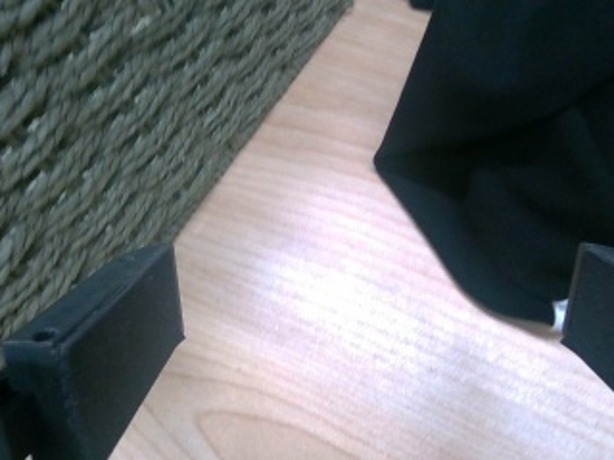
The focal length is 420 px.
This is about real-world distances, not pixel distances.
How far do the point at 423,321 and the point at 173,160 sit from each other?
0.104 meters

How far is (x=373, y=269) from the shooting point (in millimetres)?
153

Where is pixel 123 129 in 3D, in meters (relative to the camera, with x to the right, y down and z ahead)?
(-0.053, -0.030, 0.126)

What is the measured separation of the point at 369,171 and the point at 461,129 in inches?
1.79

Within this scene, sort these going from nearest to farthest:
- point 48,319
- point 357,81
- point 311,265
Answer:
point 48,319 < point 311,265 < point 357,81

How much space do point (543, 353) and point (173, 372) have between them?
12.6 cm

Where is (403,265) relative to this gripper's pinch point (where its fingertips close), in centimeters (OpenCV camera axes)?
(2.0, 0.7, 4.1)

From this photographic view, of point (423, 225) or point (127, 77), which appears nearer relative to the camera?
point (127, 77)

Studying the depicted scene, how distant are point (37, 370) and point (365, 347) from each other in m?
0.103

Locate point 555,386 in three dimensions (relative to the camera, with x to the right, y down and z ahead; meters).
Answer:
(0.081, 0.051, 0.129)

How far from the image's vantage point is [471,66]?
12.5 centimetres

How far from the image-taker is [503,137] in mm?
132

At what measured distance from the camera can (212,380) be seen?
0.144m

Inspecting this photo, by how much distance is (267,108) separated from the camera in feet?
0.611

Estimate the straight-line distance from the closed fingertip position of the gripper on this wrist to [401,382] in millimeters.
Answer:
52

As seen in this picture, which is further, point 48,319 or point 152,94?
point 152,94

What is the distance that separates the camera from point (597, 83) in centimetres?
11.0

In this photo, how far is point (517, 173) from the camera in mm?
132

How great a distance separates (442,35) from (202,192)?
105 mm

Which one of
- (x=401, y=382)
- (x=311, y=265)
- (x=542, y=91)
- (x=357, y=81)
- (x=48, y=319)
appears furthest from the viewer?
(x=357, y=81)

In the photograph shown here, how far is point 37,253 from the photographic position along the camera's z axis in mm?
117

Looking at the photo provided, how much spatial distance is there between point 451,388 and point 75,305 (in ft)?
0.371

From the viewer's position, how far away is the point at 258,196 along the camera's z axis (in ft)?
0.566

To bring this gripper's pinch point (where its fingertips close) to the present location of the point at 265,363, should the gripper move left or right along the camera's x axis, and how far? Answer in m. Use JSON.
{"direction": "left", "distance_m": 0.030}

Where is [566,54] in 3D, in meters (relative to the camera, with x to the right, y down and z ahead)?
(0.072, -0.049, 0.110)

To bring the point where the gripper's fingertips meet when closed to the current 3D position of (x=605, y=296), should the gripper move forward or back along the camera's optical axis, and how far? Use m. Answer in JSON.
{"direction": "back", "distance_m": 0.037}
